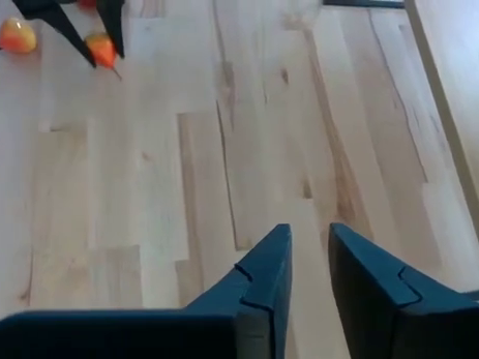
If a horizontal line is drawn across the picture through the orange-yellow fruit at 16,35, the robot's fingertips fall below it.
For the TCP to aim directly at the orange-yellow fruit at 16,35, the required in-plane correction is 0.28 m left and 0.08 m up.
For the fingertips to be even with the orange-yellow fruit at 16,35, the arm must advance 0.26 m.
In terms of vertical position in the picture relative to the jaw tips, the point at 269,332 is further down.
